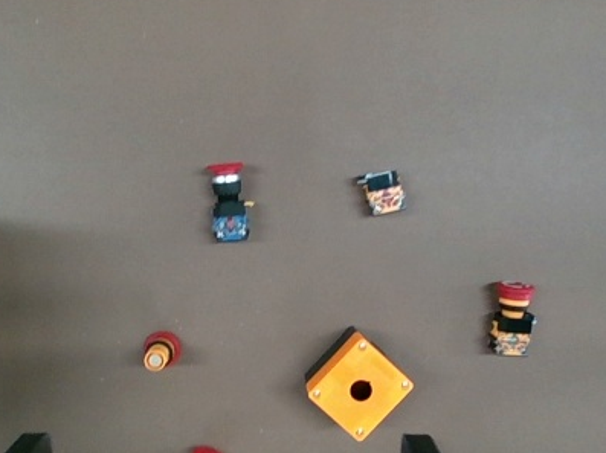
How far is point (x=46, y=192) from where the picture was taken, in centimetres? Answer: 60.2 cm.
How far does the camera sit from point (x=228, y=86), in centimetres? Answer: 61.1 cm.
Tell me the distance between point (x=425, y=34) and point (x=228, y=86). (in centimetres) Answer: 21.0 cm.
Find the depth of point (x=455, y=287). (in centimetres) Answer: 63.6 cm.
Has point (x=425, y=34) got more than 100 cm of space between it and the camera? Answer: Nope.
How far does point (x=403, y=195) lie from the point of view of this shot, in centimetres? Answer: 60.0 cm.
